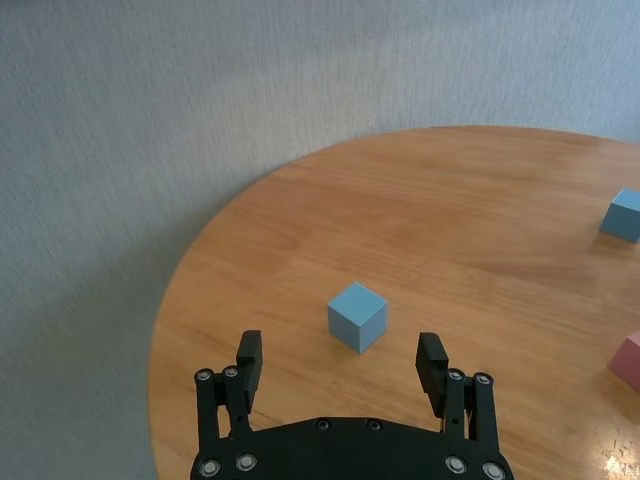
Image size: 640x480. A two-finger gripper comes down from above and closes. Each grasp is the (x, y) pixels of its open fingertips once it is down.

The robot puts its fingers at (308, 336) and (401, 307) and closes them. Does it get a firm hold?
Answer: Yes

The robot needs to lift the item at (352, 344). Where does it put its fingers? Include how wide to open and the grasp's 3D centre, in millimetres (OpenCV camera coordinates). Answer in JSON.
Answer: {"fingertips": [[322, 305], [398, 346]], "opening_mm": 65, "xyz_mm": [31, 58, 283]}

